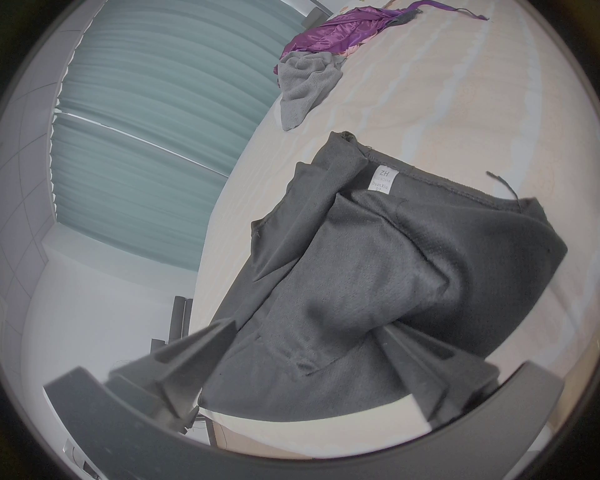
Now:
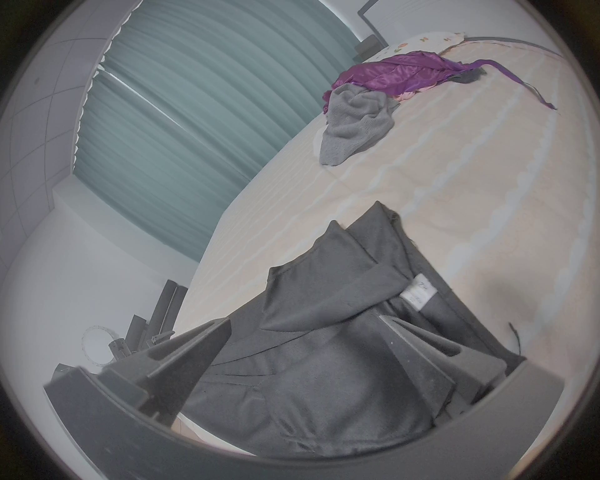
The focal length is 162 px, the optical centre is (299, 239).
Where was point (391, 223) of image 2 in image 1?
[347, 141]
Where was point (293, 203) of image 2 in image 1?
[267, 172]
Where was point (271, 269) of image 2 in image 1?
[252, 223]
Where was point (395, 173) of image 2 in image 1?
[345, 108]
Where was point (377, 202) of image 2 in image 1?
[332, 133]
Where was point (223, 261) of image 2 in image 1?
[218, 251]
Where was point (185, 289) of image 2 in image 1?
[192, 299]
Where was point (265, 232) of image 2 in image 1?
[247, 206]
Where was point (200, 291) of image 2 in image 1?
[203, 288]
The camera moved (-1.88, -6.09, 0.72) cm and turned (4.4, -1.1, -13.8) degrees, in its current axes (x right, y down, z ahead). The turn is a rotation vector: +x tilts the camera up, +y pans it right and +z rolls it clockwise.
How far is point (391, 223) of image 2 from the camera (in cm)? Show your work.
Same point in image 1: (347, 141)
Lens distortion: too large to triangulate
Depth by eye ≈ 15.0 cm
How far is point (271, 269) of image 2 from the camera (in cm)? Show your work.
Same point in image 1: (252, 223)
Lens distortion: small
With the camera's turn undone = (252, 223) rotated by (-4.4, 1.1, 13.8) degrees = (259, 225)
Disparity in y = 225 − 269 = -44 px
Pixels from centre = 225 − 239 = -14 px
Depth = (focal length × move down − pixels from centre × move ahead) / disparity = (162 × (-6.09) − (-14) × 0.72) / (-44) = (-986.58 − (-10.08)) / (-44) = -976.5 / (-44) = 22.2 cm
